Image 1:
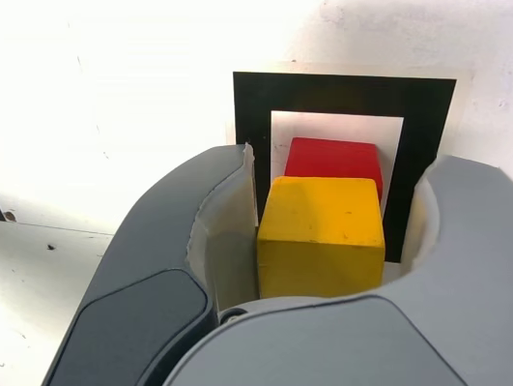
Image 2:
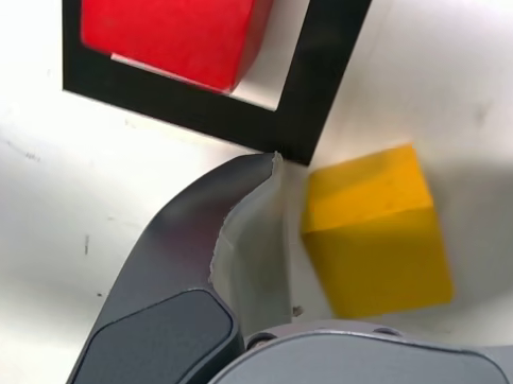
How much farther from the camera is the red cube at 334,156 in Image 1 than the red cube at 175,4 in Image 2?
7.4 cm.
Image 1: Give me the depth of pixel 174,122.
19.3 cm.
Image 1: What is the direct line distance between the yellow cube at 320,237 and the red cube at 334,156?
6.1 cm.
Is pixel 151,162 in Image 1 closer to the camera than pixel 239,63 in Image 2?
No.
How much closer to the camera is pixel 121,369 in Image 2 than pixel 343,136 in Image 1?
11.6 cm.
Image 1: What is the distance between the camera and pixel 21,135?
21.6 cm.
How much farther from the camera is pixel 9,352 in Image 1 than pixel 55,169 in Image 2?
18.4 cm.
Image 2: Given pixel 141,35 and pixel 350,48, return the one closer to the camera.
Pixel 141,35.
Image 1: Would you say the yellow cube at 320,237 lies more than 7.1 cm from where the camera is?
Yes.
